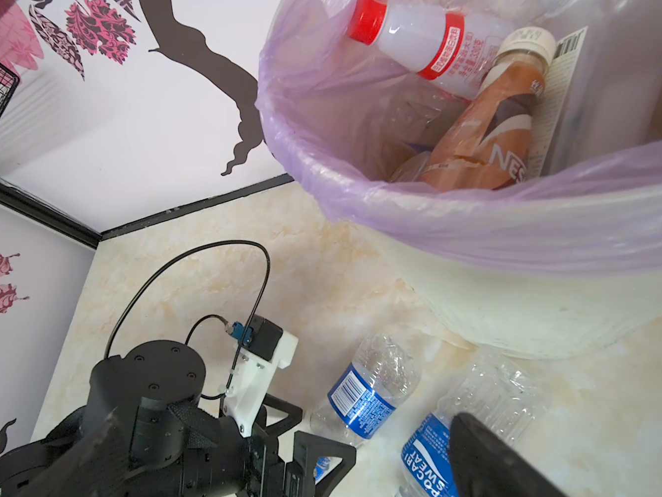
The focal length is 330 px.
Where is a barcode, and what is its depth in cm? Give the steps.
Position in the image: (350, 389)
Edges: (336, 407), (358, 380)
Apparent span = √((358 − 336)² + (407 − 380)²) = 35 px
Physical span ≈ 3.5 cm
Depth = focal length × physical span / apparent span = 330 × 3.5 / 35 = 33.0 cm
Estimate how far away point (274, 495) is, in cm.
27.3
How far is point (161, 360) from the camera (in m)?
0.245
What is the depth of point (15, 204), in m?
0.736
